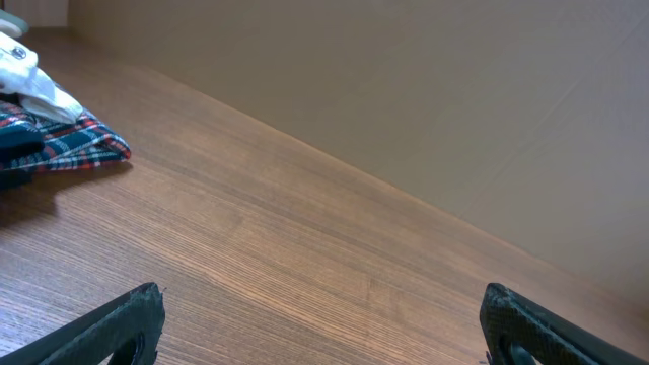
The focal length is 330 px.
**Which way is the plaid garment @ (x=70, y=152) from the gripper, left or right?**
left

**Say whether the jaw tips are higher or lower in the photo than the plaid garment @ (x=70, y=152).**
lower

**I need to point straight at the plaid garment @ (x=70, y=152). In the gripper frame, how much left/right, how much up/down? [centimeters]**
23.9 to the left, 3.6 down

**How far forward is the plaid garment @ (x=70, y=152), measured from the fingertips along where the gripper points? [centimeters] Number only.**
21.6

